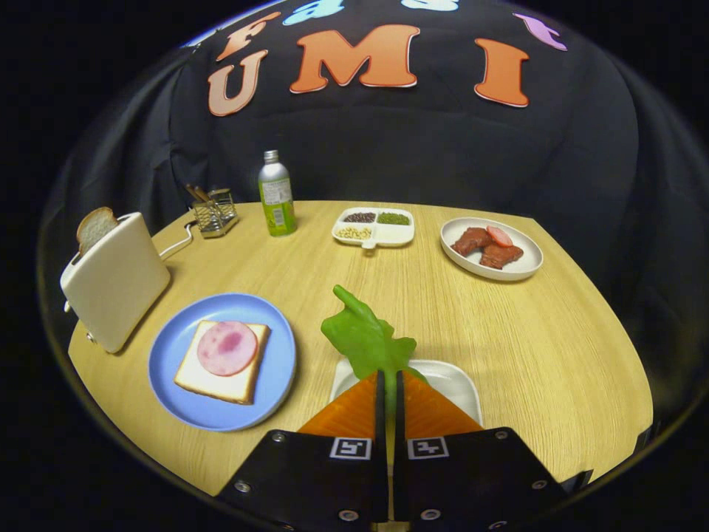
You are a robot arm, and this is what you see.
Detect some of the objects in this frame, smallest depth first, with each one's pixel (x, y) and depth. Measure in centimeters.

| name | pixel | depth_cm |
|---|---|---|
| bread slice | [239, 388] | 16.8 |
| pink ham slice | [227, 348] | 19.9 |
| white divided tray | [450, 380] | 21.8 |
| green bottle | [274, 182] | 37.8 |
| white round plate | [523, 268] | 39.1 |
| brown meat piece | [495, 256] | 39.8 |
| brown meat piece | [473, 239] | 42.2 |
| metal wire basket | [214, 218] | 43.9 |
| white divided tray | [382, 235] | 44.8 |

